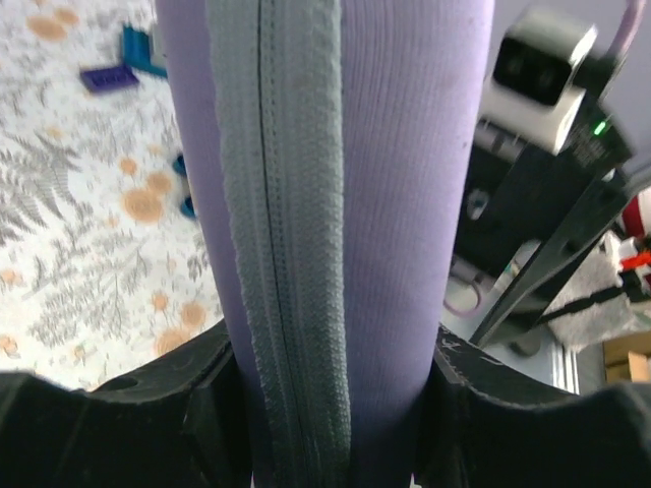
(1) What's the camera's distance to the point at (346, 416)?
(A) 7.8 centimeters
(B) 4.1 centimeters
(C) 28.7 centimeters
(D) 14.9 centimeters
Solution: A
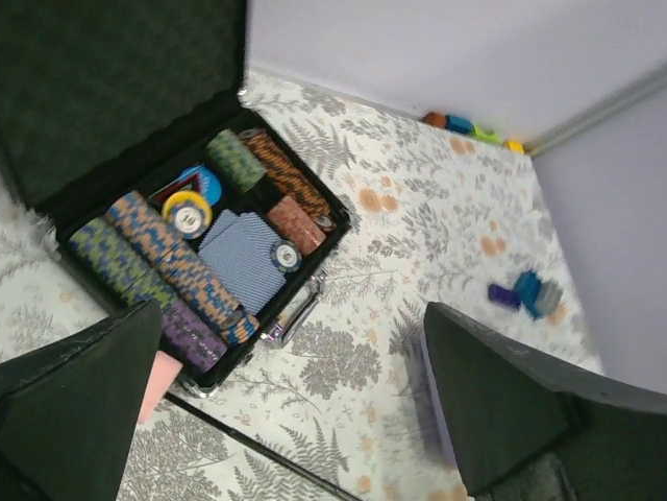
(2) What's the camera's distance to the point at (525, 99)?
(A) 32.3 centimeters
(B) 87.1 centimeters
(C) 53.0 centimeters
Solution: B
